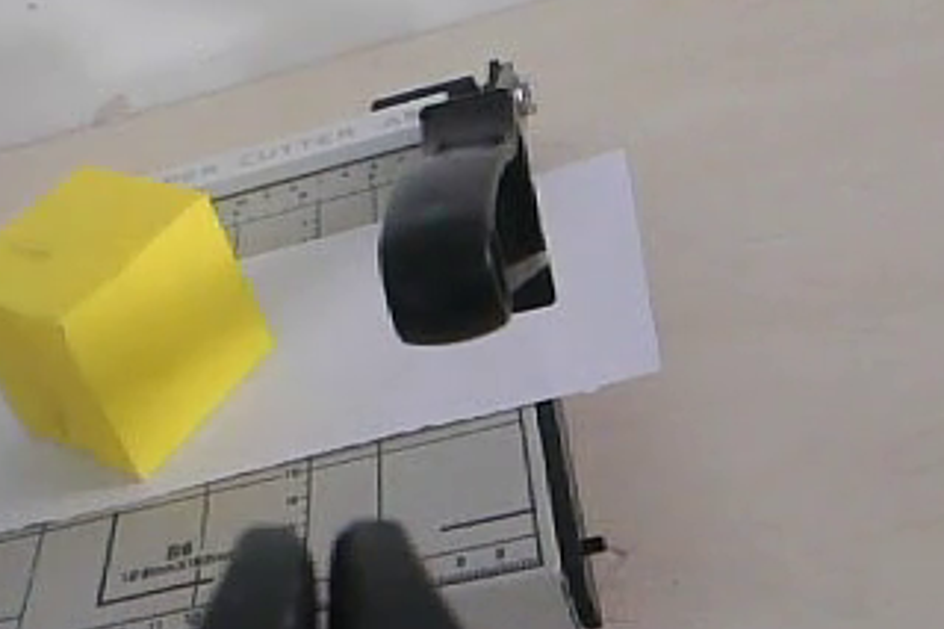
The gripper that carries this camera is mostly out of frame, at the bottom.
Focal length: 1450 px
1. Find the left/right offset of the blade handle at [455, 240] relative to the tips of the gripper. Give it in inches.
0.8 in right
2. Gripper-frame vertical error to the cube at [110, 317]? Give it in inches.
3.4 in down
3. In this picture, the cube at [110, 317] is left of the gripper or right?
Left
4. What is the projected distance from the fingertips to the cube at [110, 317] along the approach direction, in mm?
261 mm
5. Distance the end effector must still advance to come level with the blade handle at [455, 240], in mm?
103 mm
